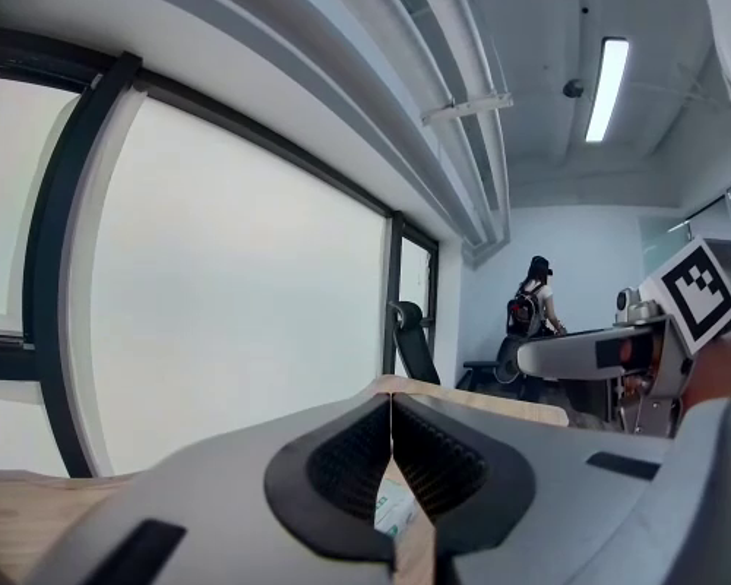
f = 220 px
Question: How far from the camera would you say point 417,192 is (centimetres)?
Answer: ~124.7 cm

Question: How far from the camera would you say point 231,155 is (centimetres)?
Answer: ~71.7 cm

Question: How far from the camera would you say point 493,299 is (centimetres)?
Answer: ~276.9 cm

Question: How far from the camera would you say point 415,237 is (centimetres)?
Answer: ~187.6 cm

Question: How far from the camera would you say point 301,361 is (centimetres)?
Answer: ~105.7 cm

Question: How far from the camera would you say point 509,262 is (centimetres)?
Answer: ~268.1 cm

